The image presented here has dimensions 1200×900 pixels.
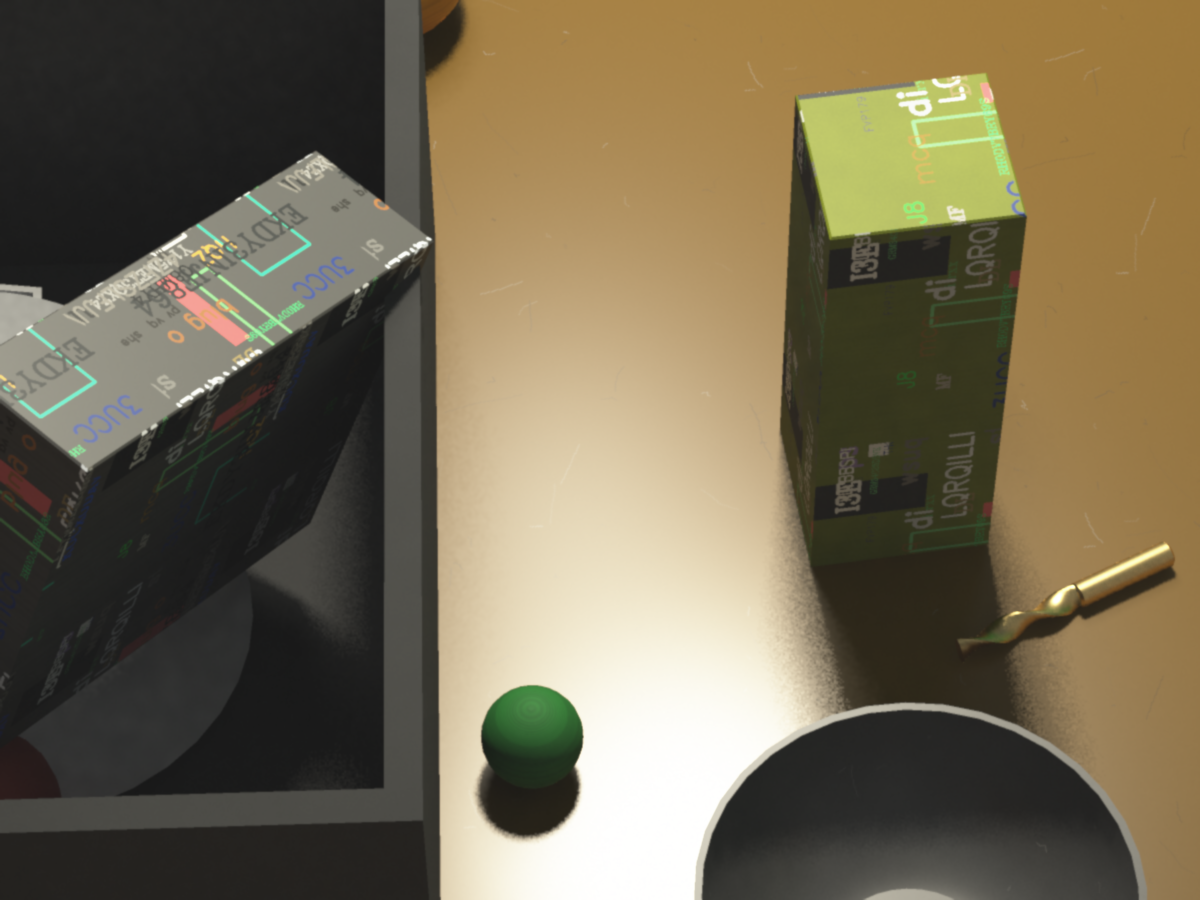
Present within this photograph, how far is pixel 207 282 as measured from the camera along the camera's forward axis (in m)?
1.454

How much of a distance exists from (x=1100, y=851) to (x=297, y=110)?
1.470 ft

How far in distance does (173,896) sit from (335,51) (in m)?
0.391

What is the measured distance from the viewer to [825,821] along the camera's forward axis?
1.548m

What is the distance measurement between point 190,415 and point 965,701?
360mm

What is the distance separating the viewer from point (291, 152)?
66.28 inches

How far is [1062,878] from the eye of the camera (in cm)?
153.1

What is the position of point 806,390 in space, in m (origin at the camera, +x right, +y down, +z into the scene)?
(0.081, -0.023, 1.589)

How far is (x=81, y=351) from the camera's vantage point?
1.405 metres

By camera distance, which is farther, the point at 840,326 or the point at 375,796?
the point at 840,326

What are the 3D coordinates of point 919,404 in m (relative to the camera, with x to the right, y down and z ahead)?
(0.123, -0.018, 1.565)

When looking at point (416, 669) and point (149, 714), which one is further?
point (149, 714)

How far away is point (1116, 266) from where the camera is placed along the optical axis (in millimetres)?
1736

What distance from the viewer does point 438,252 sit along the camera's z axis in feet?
5.719

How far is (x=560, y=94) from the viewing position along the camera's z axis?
5.896ft

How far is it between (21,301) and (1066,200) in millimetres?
464

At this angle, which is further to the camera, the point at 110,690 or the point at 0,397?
the point at 110,690
